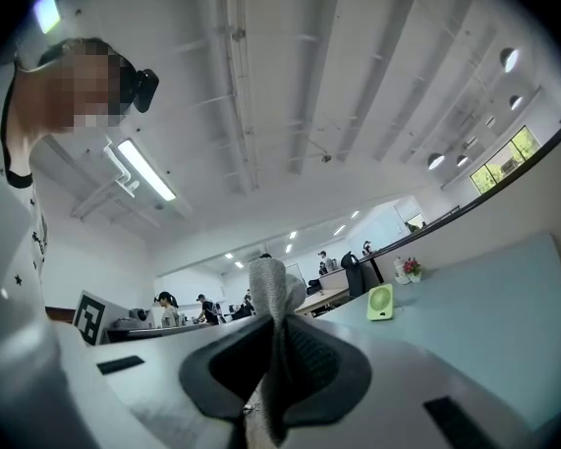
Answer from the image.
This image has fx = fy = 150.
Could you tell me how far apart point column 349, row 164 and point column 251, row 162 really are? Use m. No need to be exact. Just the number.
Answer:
2.9
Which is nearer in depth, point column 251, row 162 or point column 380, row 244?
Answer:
point column 251, row 162
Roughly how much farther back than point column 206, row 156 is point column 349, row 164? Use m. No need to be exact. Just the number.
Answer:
1.6
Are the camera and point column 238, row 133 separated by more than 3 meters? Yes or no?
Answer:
no
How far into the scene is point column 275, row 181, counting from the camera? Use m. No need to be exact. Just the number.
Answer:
3.6
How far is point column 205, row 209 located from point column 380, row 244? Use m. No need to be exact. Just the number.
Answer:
5.8
